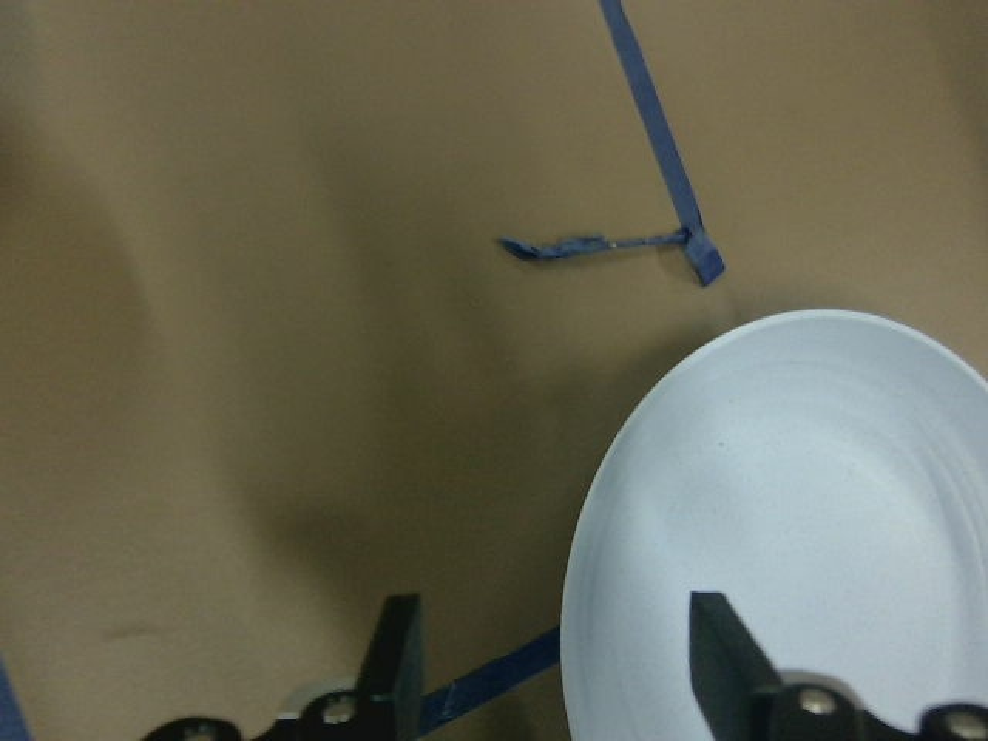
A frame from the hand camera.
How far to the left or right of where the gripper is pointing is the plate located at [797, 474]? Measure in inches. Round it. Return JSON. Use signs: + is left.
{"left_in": -4}
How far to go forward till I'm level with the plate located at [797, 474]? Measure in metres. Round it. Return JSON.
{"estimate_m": 0.10}
